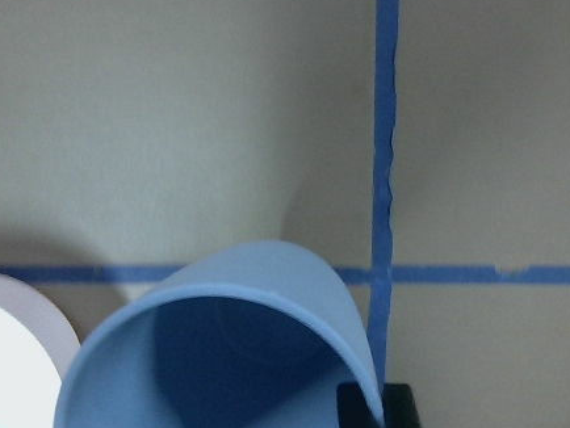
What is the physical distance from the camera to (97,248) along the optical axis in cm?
30.5

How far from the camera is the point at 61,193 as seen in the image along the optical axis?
0.983 feet

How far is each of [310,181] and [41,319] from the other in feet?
0.453

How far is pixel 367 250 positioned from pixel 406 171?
43 mm

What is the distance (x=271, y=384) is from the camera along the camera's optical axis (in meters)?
0.246

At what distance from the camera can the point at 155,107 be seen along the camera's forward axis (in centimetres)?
28.5

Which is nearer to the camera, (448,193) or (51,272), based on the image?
(448,193)

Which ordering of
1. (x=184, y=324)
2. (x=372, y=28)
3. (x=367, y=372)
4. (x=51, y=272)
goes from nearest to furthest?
(x=367, y=372) → (x=184, y=324) → (x=372, y=28) → (x=51, y=272)

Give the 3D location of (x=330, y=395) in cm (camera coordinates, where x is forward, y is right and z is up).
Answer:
(23.3, 1.7, -6.9)

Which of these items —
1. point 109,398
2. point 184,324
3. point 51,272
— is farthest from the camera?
point 51,272

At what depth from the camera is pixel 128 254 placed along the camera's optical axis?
0.997 ft

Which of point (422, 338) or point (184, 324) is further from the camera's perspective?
point (422, 338)

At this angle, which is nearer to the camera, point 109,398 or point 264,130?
point 109,398

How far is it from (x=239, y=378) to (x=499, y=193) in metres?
0.144

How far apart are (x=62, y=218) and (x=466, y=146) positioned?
7.71 inches

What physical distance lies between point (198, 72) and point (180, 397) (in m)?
0.144

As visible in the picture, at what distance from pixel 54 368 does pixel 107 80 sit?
130mm

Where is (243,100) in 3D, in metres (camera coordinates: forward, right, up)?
(0.280, -0.019, 0.052)

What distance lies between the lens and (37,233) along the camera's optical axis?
0.306m

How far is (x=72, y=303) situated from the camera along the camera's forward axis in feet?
1.028

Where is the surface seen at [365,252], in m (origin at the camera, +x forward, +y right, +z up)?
(0.292, 0.039, -0.019)

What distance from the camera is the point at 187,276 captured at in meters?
0.171

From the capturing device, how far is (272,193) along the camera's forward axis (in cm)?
29.0
